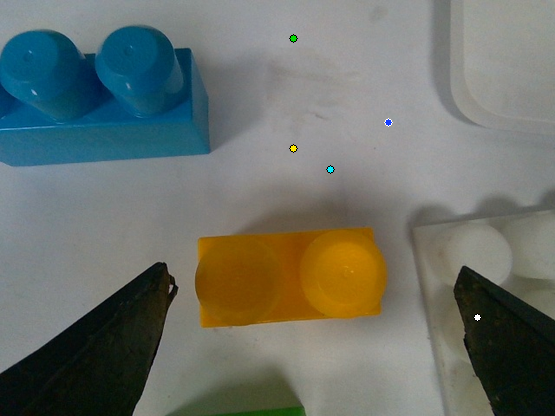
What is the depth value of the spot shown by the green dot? 18.3 cm.
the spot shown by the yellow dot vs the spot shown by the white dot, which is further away The spot shown by the yellow dot.
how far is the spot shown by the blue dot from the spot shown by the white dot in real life 11.2 cm.
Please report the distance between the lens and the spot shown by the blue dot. 17.5 cm.
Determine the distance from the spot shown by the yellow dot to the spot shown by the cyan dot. 2.0 cm.
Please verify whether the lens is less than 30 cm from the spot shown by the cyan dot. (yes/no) Yes.
